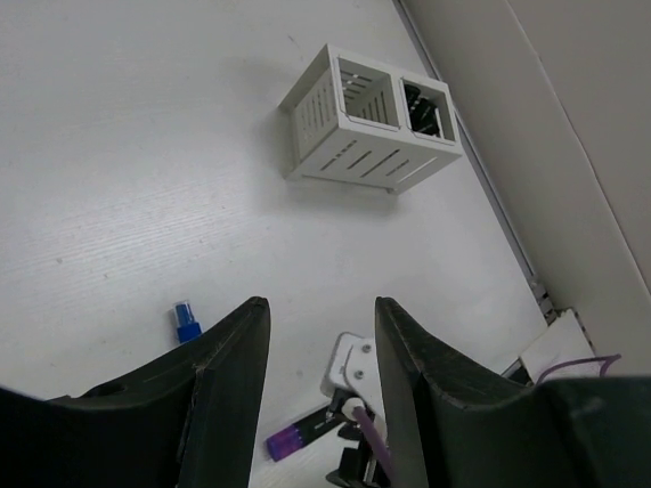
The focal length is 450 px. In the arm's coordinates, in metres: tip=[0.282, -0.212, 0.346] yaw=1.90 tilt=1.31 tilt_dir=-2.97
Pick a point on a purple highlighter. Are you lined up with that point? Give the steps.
Purple highlighter: at (316, 425)
Going straight down, the gripper lands at: (146, 385)
Gap right in the image ≈ 0.177 m
Gap up in the image ≈ -0.034 m
Image right, in the arm's axes = (cos(yaw), sin(yaw)) = (cos(1.90), sin(1.90)) = (-0.323, 0.946)
Image up, in the arm's axes = (-sin(yaw), cos(yaw)) = (-0.946, -0.323)
Move = gap right * image right + gap up * image up = 0.177 * (-0.323, 0.946) + (-0.034) * (-0.946, -0.323) = (-0.025, 0.178) m
Goal = tip + move = (0.282, -0.212) + (-0.025, 0.178) = (0.257, -0.034) m
Distance to move = sqrt((-0.025)^2 + 0.178^2) = 0.180 m
Lined up (within 0.02 m)? 0.180 >= 0.02, so no
